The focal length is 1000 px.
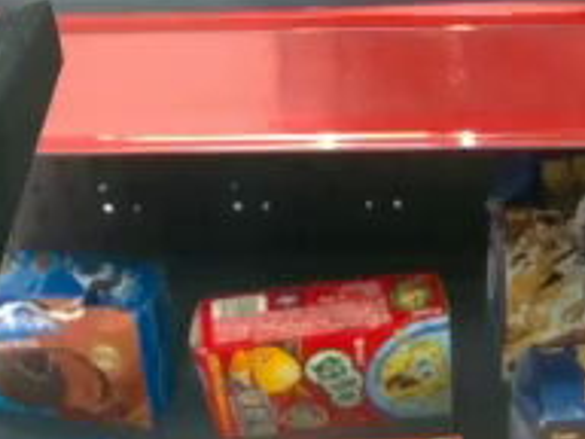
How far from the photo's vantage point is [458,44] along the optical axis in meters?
0.271

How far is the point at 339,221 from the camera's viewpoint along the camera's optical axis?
67.7 cm

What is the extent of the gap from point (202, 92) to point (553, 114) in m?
0.099

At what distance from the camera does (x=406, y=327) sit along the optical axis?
22.62 inches

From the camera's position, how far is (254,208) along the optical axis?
0.675 meters

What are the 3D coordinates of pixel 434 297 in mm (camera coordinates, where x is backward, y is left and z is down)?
(-576, -81, 42)

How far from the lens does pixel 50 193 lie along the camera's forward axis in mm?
643

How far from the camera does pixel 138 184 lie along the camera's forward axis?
657 millimetres

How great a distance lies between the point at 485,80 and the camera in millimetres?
276

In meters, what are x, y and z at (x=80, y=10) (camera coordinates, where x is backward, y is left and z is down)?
(-0.282, 0.059, -0.059)

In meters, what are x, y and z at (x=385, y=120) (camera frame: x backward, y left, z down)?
(-0.284, -0.026, -0.029)

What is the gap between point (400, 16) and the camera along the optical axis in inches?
10.54

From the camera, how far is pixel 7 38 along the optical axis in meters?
0.119
